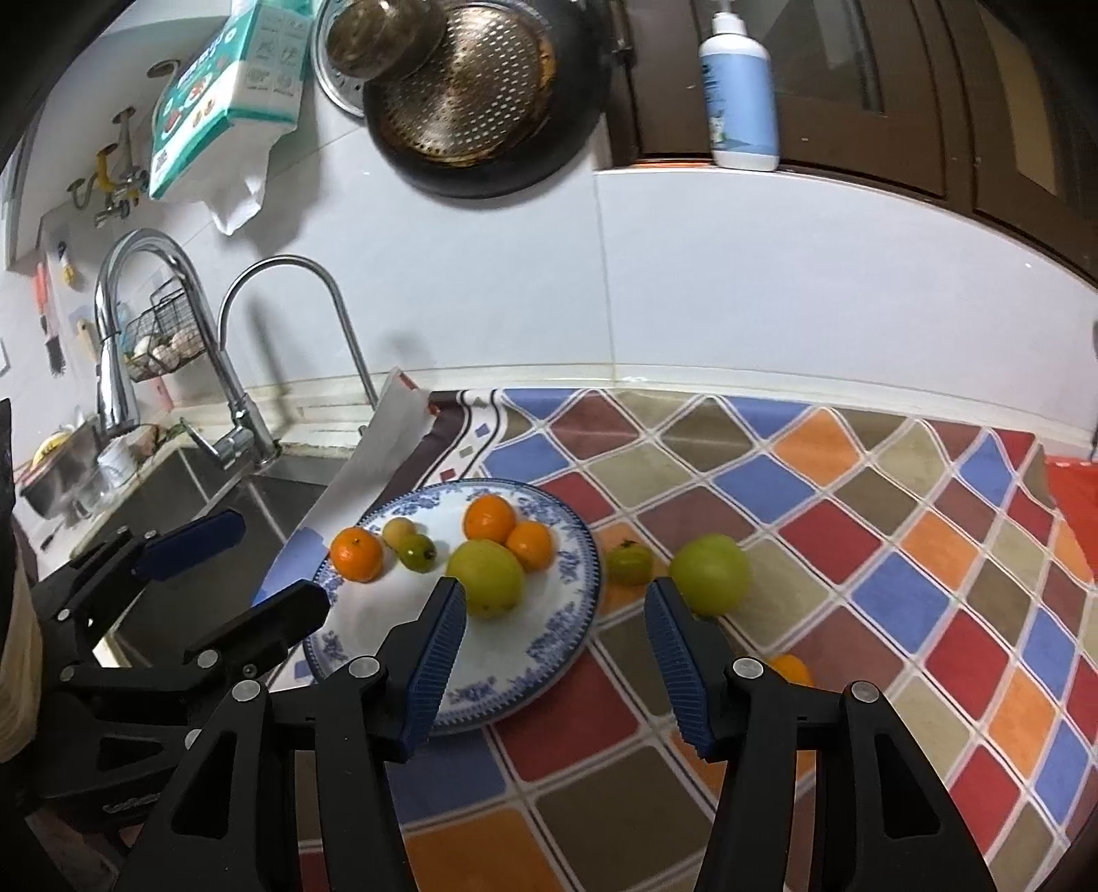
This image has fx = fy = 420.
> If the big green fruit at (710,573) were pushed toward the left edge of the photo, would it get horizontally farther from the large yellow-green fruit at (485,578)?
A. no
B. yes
A. no
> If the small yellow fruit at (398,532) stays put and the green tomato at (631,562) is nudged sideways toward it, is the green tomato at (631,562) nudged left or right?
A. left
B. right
A. left
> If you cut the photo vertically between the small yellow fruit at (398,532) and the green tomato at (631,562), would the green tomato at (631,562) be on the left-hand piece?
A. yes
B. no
B. no
